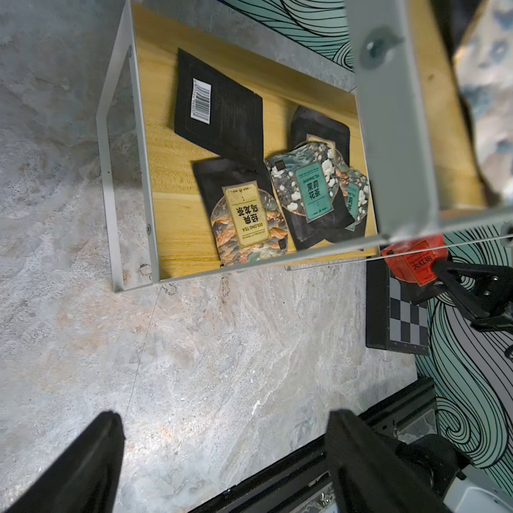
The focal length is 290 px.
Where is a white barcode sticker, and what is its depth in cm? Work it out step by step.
Location: (201, 97)
Edge pixels: (199, 120), (202, 81)
Apparent size = √((202 - 199)² + (120 - 81)²) = 39 px
Real size ≈ 3.3 cm
Distance from the camera = focal length × real size / apparent size = 290 × 3.3 / 39 = 24.5 cm
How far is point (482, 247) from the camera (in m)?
0.645
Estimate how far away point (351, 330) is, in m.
0.569
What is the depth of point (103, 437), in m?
0.082
